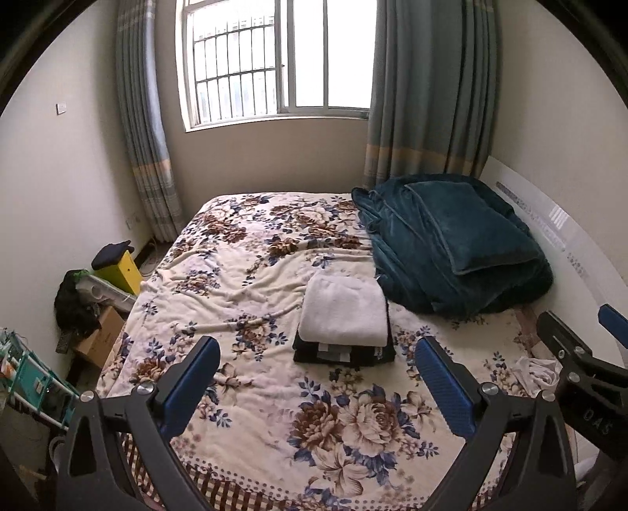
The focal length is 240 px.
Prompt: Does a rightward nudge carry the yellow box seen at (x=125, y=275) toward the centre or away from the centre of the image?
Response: toward the centre

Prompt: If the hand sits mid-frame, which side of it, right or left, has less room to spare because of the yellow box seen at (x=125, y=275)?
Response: left

